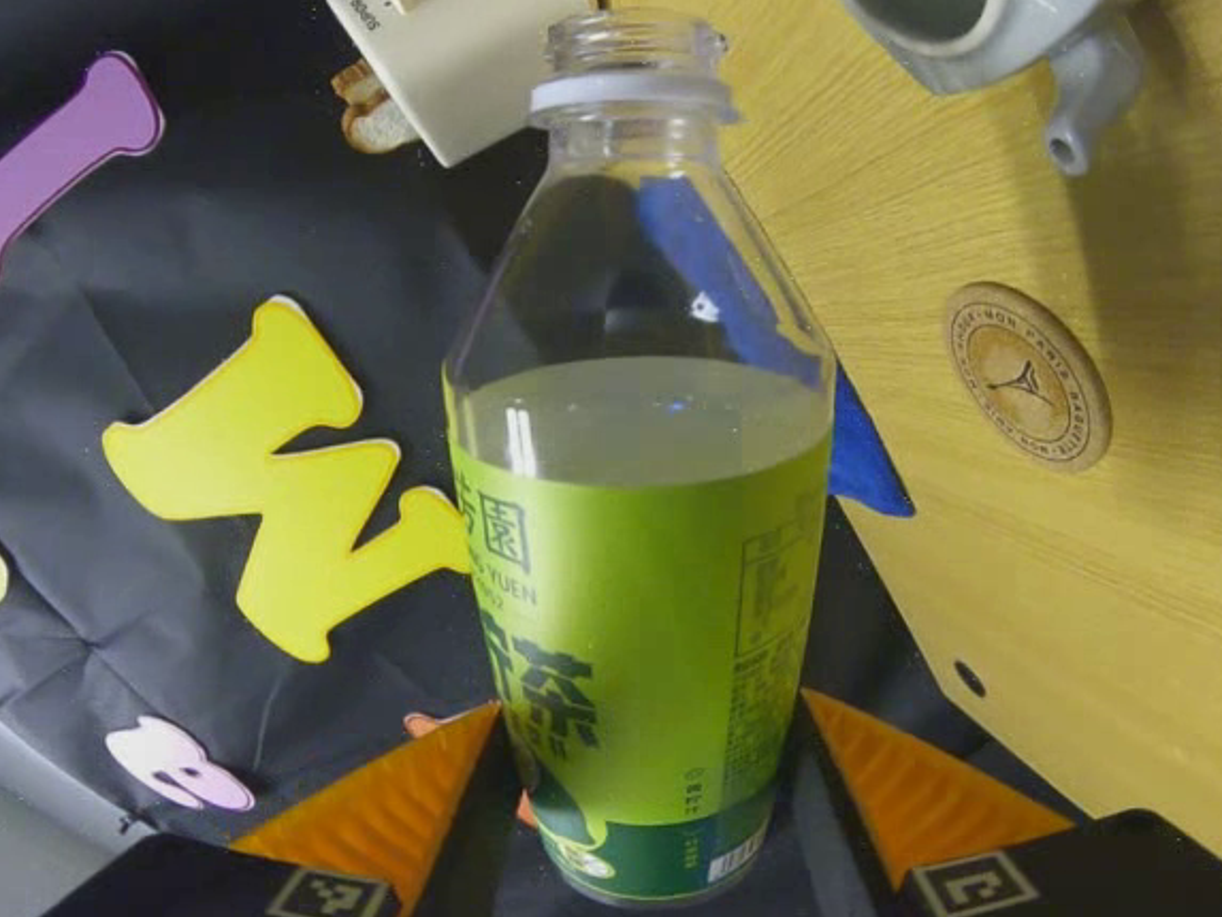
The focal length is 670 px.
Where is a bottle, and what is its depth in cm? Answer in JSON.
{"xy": [634, 374], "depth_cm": 8.5}
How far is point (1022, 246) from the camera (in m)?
0.238
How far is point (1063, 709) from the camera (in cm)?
47.5
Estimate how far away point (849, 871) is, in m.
0.075
